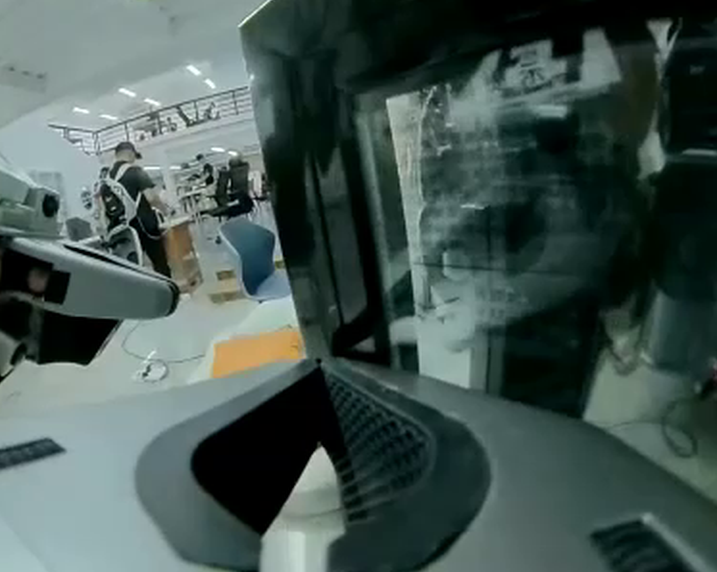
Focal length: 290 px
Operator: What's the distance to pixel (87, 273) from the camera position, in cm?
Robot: The estimated depth of pixel (87, 273) from the camera is 12.3 cm.
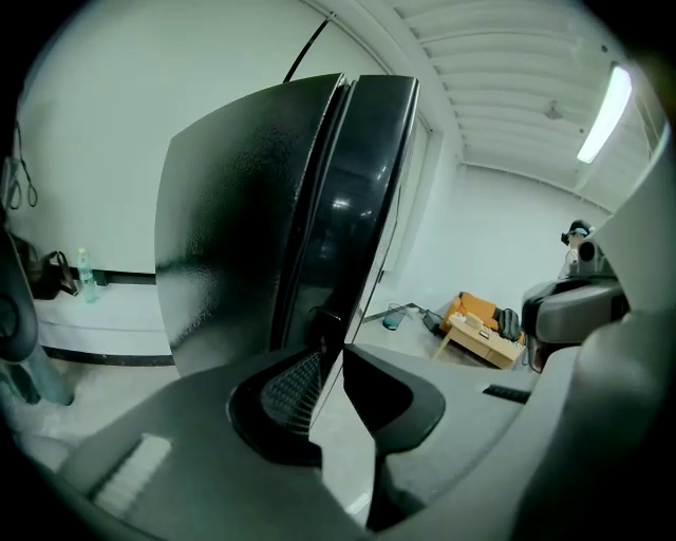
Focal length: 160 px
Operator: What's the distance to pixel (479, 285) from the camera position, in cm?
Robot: The estimated depth of pixel (479, 285) from the camera is 195.7 cm.
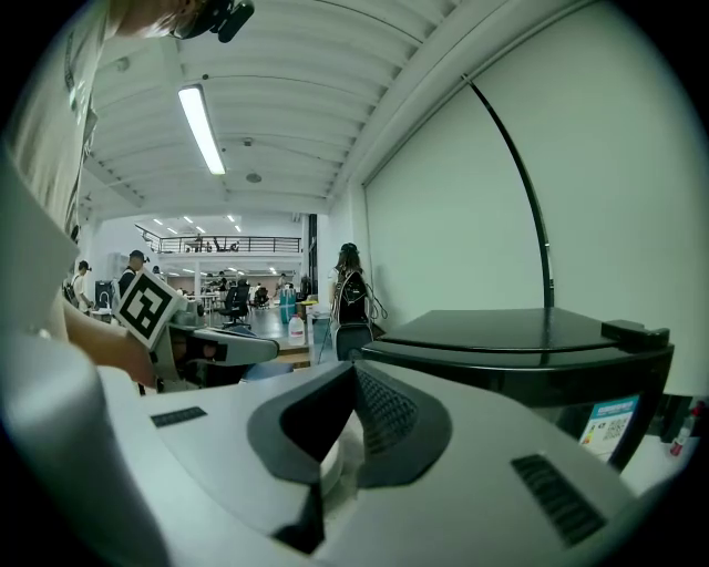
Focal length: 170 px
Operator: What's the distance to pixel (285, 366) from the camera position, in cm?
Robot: The estimated depth of pixel (285, 366) from the camera is 135.9 cm.
